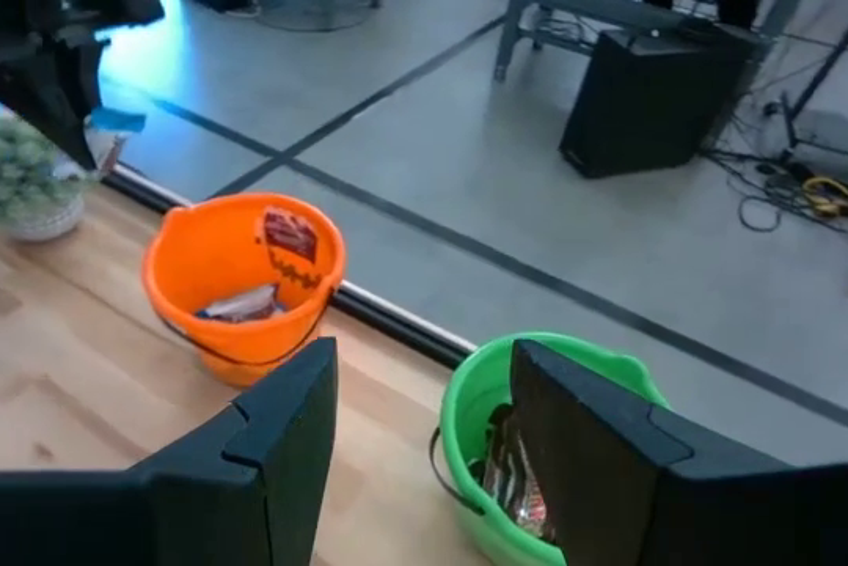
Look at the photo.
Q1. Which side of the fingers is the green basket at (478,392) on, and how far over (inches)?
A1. 2.2 inches right

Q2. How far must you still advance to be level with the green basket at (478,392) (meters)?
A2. Around 0.243 meters

